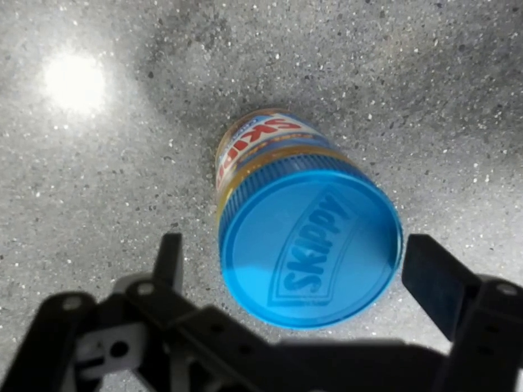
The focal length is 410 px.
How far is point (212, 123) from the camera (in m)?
0.269
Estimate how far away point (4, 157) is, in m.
0.277
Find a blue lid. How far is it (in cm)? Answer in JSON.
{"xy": [312, 233], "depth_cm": 15.5}
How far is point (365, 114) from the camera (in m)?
0.269
